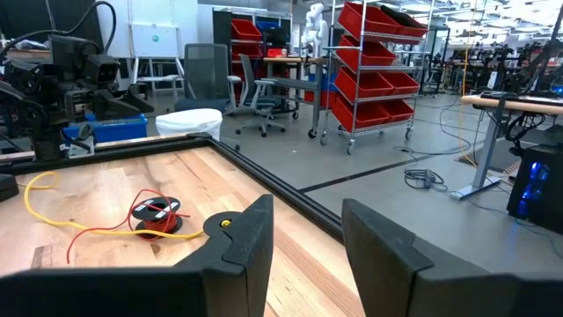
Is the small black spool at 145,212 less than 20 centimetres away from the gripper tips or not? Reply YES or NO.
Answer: NO
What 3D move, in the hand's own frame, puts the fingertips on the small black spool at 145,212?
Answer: left: 20.8 centimetres / down: 15.7 centimetres / forward: 25.8 centimetres
